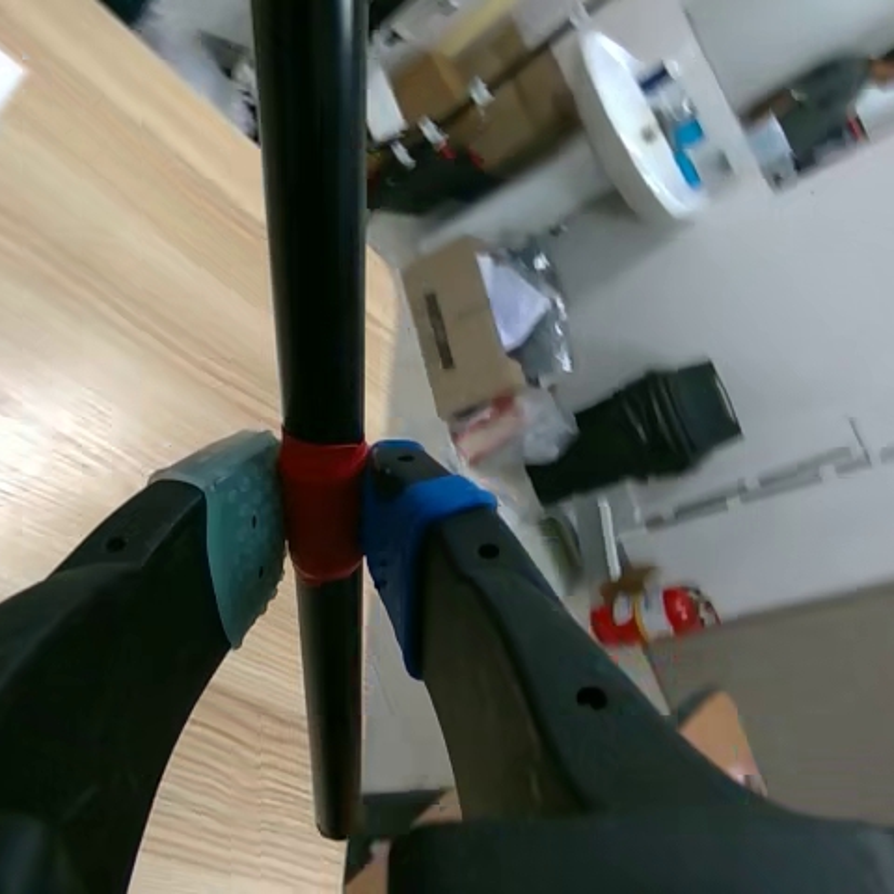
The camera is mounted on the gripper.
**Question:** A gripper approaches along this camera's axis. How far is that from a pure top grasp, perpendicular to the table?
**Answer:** 59°

